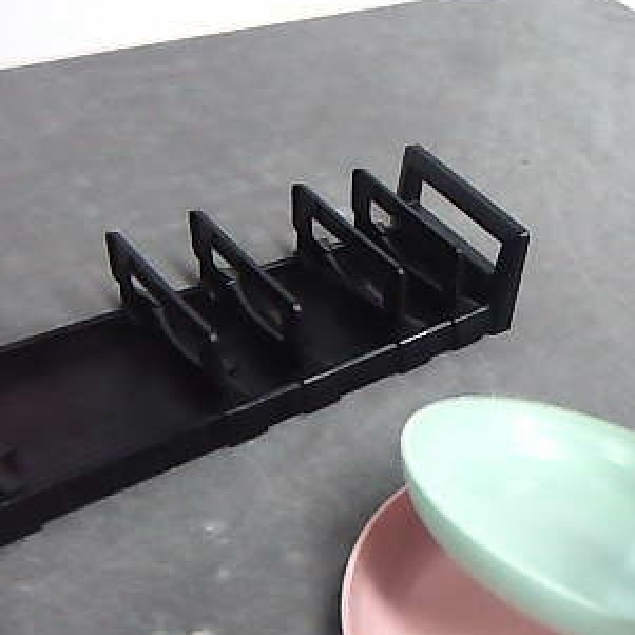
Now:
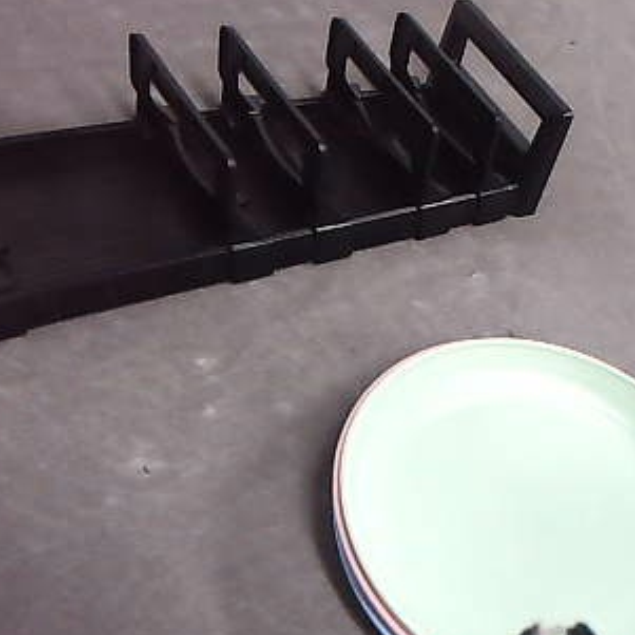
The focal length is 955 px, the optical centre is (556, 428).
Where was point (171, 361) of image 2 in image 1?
[182, 531]
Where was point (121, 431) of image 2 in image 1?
[140, 608]
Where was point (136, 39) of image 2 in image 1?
[112, 237]
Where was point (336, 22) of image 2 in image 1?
[297, 188]
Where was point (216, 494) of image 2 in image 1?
out of view
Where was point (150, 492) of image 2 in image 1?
out of view
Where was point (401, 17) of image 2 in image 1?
[356, 173]
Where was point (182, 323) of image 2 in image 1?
[187, 493]
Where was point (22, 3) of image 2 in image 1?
[5, 217]
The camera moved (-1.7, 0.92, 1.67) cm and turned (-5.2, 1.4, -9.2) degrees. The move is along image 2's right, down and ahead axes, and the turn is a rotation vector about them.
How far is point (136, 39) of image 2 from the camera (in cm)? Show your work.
Match in image 1: (112, 237)
Lens distortion: small
With the camera's turn undone = (112, 237) rotated by (5.2, -1.4, 9.2) degrees = (116, 69)
Disparity in y = 69 − 39 = 30 px
Pixels from centre = 69 − 428 = -359 px
Depth = (focal length × move down − pixels from centre × move ahead) ÷ disparity = (955 × 0.92 − (-359) × 1.67) ÷ 30 = (878.6 − (-599.53)) ÷ 30 = 1478.13 ÷ 30 = 49.3 cm
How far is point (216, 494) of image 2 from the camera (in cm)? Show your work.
Match in image 1: out of view, so can't triangulate
Depth by eye ≈ 43.3 cm
